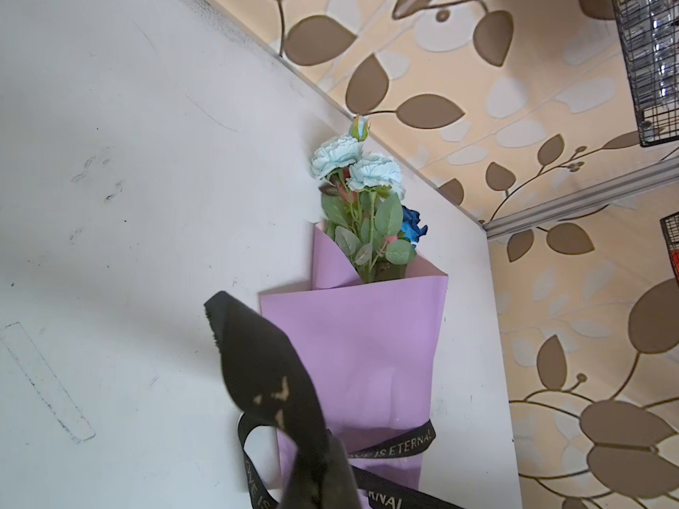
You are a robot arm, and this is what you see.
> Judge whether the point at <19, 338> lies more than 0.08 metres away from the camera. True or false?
true
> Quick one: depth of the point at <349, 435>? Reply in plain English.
It's about 0.346 metres away.
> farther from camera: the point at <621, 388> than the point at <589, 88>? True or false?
true
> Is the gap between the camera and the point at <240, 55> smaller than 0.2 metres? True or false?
false
